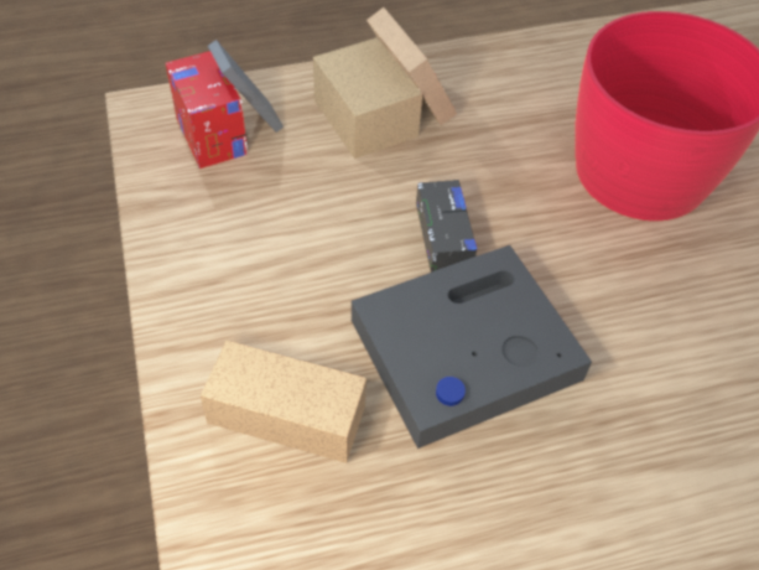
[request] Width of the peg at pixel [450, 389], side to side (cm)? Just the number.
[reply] 2.6
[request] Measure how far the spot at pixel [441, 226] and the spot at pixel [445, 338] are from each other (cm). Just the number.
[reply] 14.3
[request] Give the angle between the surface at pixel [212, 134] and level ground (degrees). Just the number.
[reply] 90
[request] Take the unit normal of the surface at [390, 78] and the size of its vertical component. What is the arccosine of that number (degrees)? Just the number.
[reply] 0
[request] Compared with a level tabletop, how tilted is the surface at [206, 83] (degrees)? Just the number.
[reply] 0
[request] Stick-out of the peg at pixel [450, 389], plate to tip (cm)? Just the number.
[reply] 0.8
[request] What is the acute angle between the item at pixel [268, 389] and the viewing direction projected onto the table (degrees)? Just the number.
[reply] 77
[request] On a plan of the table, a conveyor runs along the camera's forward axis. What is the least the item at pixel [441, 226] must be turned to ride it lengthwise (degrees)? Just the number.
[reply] 11
